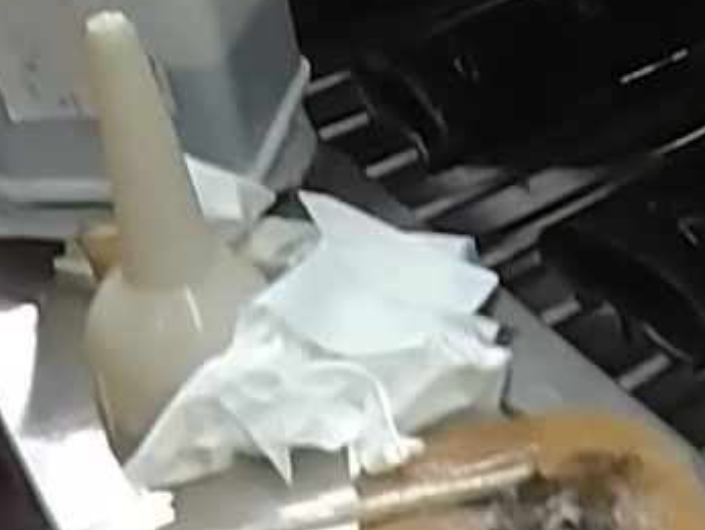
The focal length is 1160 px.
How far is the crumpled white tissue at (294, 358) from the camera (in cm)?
55.7
